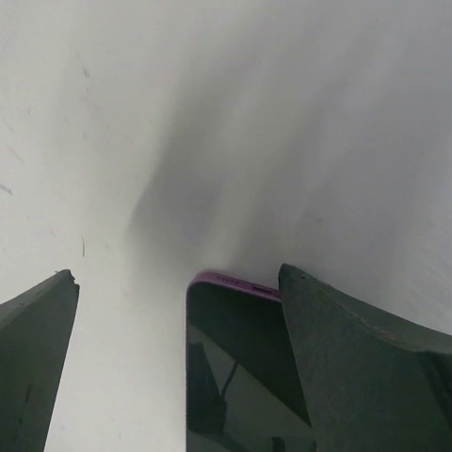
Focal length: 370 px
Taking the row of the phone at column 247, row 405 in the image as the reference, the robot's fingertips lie above it.
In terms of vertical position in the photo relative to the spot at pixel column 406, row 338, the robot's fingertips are further up.
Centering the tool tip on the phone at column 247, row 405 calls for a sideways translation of 3 cm to the right.
